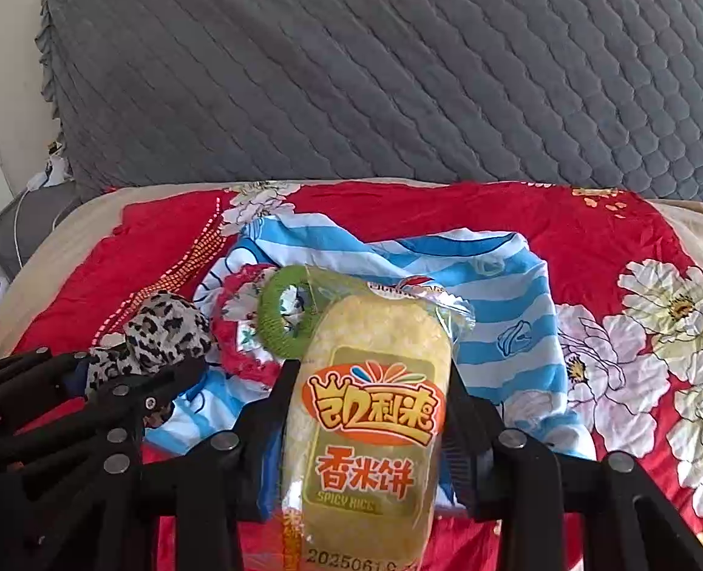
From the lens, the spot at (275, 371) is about 10.0 in away.
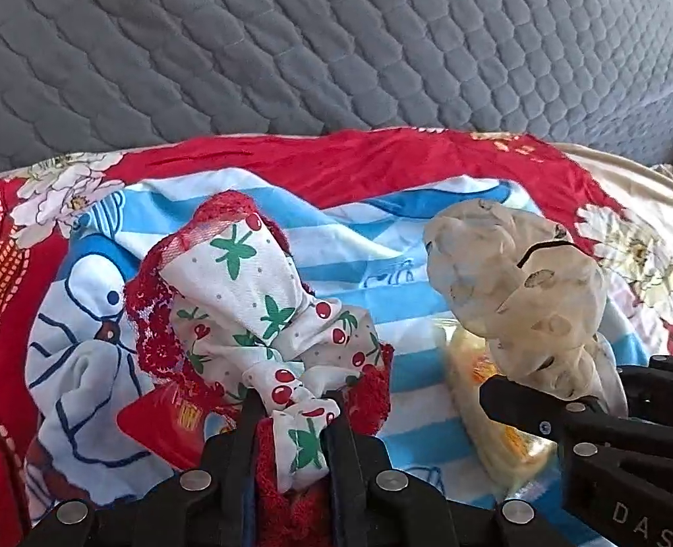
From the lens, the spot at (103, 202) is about 7.0 in away.
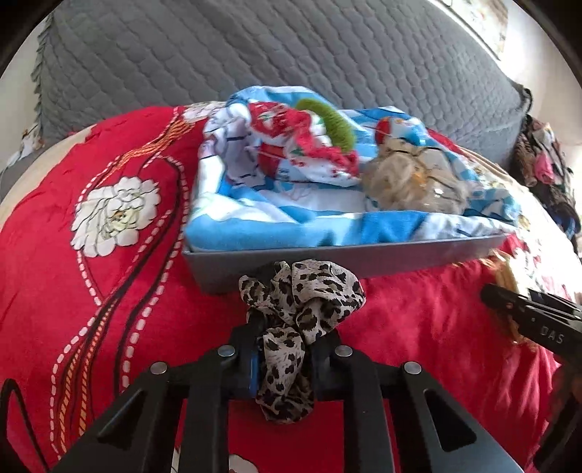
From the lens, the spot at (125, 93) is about 12.1 in away.
